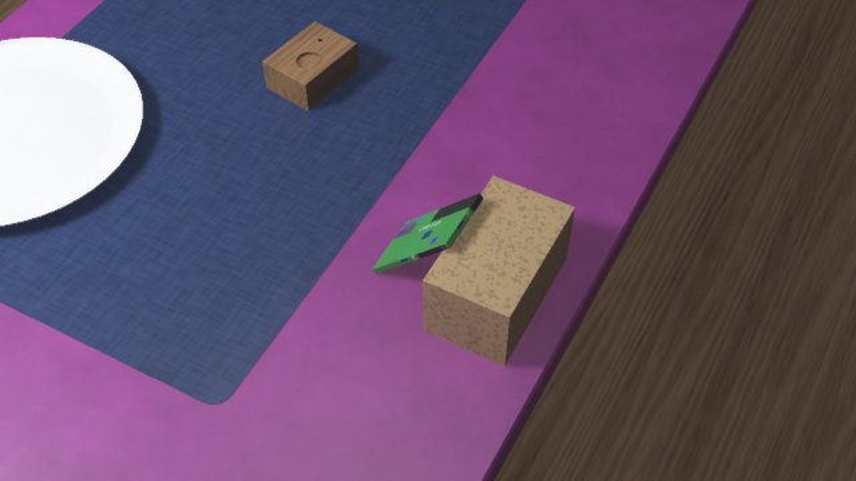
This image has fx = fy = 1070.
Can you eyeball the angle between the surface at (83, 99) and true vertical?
roughly 90 degrees
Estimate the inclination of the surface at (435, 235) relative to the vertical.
roughly 43 degrees
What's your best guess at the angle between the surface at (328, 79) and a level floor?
roughly 90 degrees
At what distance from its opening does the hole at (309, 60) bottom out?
roughly 0.3 cm
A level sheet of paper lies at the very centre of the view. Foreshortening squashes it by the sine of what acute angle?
roughly 51 degrees
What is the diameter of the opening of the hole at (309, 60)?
roughly 2.1 cm
